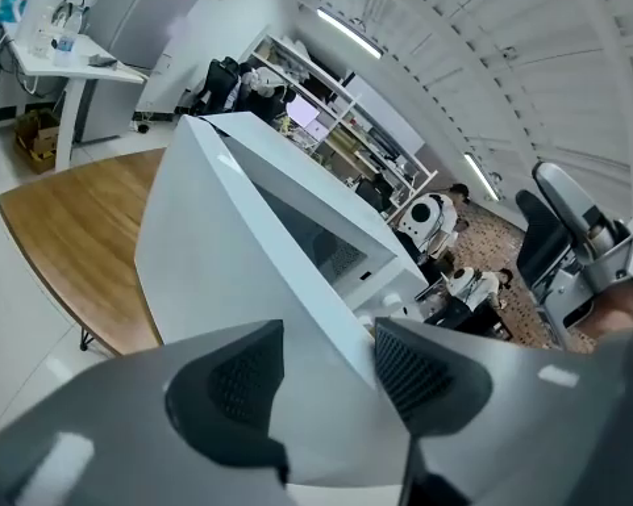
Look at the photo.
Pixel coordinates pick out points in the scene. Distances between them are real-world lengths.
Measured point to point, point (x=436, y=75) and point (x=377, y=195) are seven feet apart.
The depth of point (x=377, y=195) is eight feet.
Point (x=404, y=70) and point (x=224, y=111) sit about eleven feet from each other.
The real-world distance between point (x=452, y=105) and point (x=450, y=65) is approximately three feet.
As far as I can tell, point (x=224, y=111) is six feet from the camera.
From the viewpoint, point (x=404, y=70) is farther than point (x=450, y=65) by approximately three feet.
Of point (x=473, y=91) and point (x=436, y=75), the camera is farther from point (x=436, y=75).
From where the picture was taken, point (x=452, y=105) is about eight feet away.
